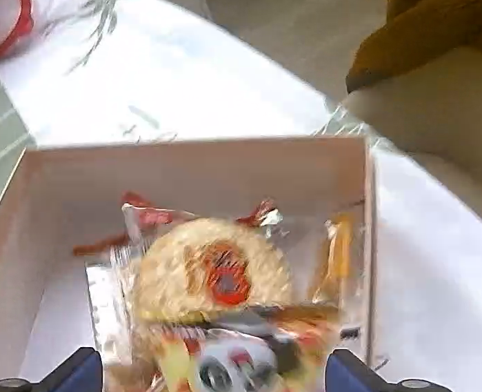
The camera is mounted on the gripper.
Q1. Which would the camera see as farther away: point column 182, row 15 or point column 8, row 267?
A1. Point column 182, row 15, I'd say.

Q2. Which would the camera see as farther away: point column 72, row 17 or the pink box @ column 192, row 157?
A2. Point column 72, row 17, I'd say.

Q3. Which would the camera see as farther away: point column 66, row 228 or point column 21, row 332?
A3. Point column 66, row 228, I'd say.

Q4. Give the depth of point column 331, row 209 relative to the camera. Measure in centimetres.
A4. About 27.8 cm from the camera.

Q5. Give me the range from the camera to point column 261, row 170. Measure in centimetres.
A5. The camera is 26.2 cm from point column 261, row 170.

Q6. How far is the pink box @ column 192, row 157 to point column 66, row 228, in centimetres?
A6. Around 10.6 cm, point to point.

